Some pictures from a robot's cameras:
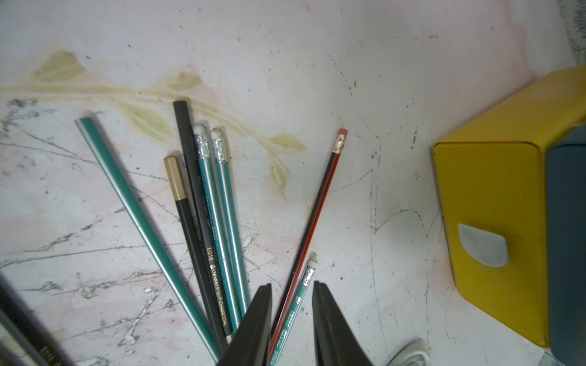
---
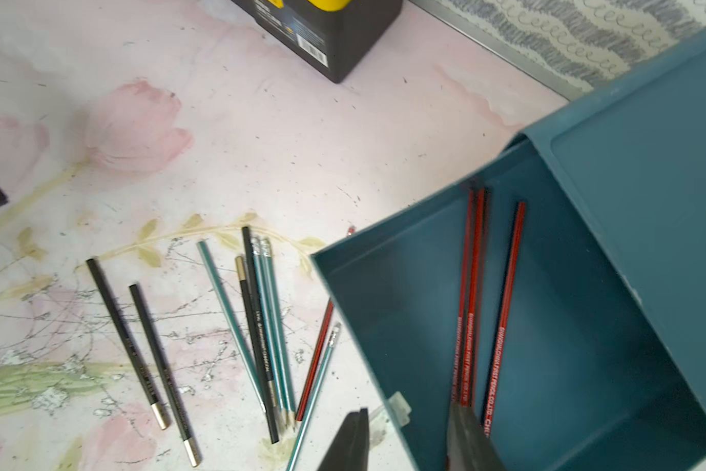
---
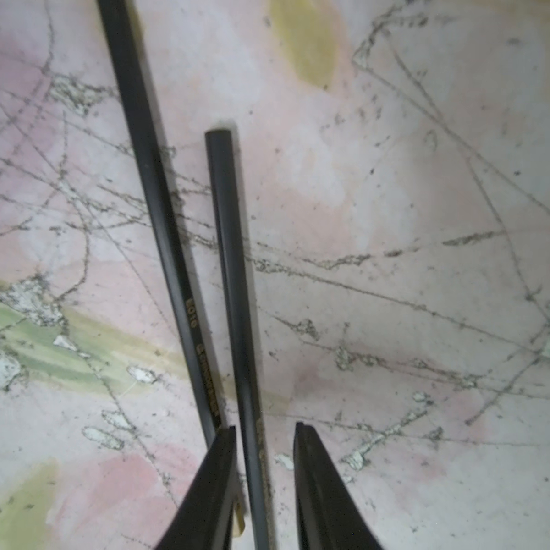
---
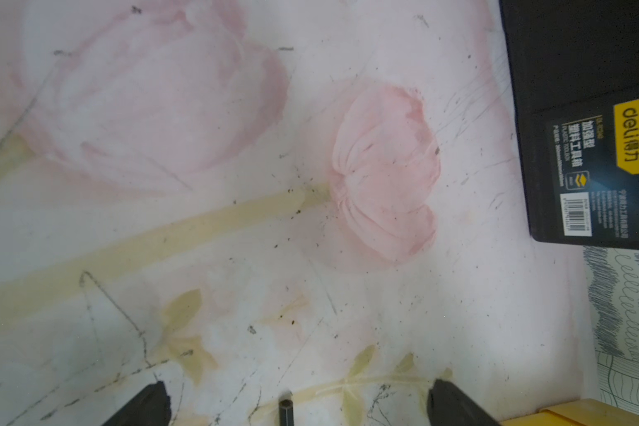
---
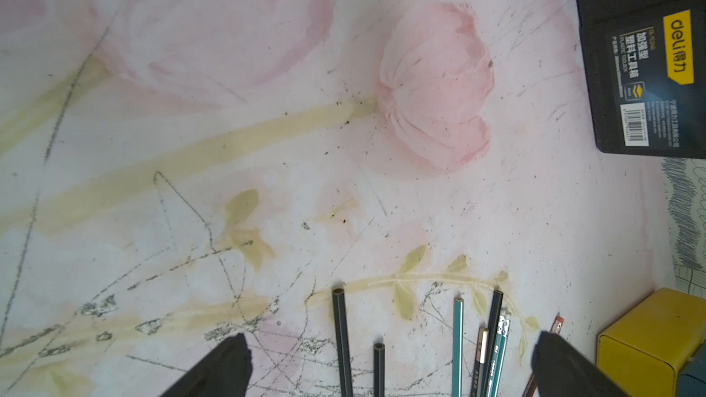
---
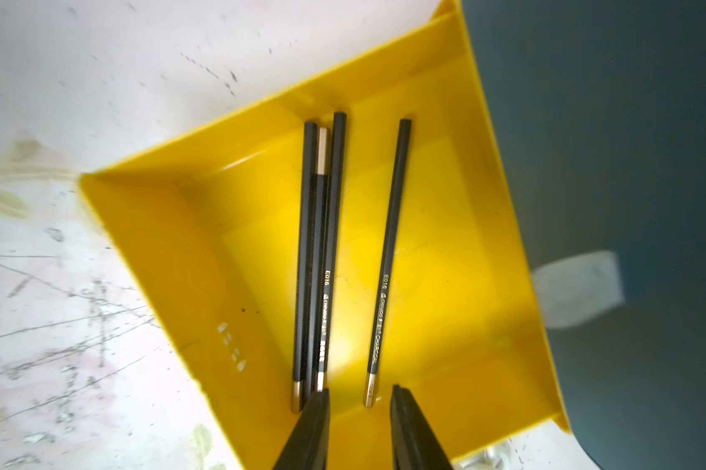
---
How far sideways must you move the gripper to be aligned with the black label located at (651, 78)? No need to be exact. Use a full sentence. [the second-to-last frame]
I need to move sideways to line up with the black label located at (651, 78), and the move is 23 cm right.
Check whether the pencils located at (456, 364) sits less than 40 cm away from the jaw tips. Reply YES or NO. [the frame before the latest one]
YES
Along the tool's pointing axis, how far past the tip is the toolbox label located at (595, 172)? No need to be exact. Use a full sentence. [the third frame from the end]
Only counting the approach direction, the toolbox label located at (595, 172) is forward of the fingertip plane by 18 cm.
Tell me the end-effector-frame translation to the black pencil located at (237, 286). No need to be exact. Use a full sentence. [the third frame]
To bring the fingertips to the black pencil located at (237, 286), the gripper must move 1 cm left, 4 cm up and 2 cm forward.
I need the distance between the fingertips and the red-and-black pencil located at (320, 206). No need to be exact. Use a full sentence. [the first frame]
The red-and-black pencil located at (320, 206) is located 8 cm from the end effector's fingertips.
